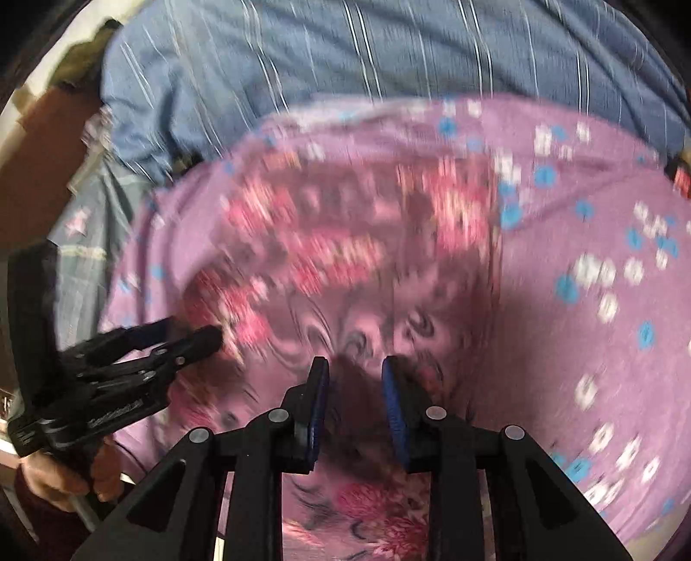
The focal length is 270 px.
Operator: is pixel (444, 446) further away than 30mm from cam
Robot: Yes.
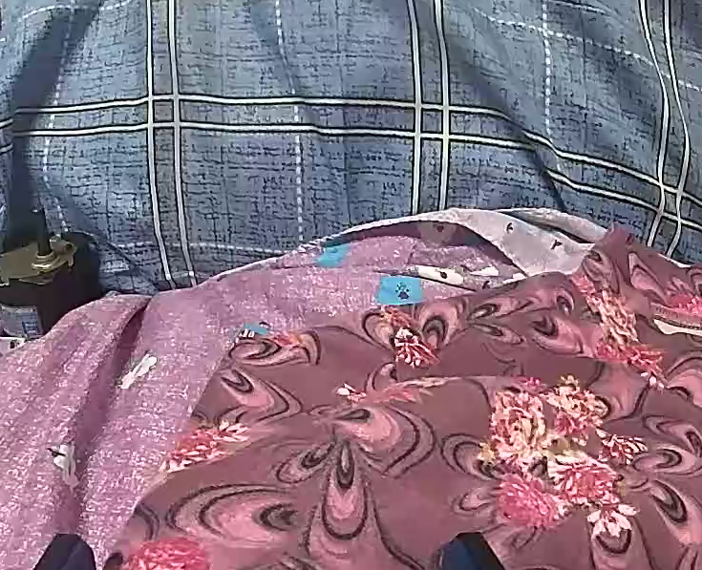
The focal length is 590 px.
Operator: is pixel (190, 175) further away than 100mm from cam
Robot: Yes.
